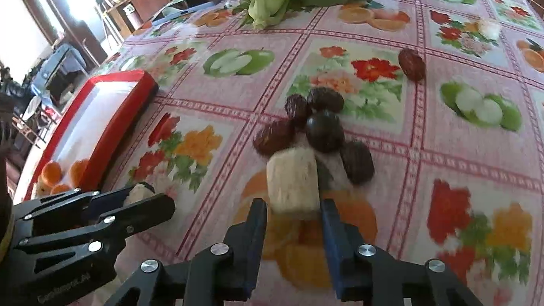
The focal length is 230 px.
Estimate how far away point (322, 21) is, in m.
0.241
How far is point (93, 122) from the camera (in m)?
0.247
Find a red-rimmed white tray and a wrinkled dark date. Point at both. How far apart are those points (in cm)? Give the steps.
Red-rimmed white tray: pixel (92, 127), depth ≈ 24.1 cm
Wrinkled dark date: pixel (276, 136), depth ≈ 14.7 cm
Gap in the image plane ≈ 27.0 cm
Depth gap = 24.1 − 14.7 = 9.4 cm
Distance = √(gap in the image plane² + depth gap²) = √(27.0² + 9.4²) = 28.6 cm
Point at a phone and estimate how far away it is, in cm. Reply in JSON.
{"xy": [204, 0], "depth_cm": 36.9}
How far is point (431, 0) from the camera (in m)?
0.244
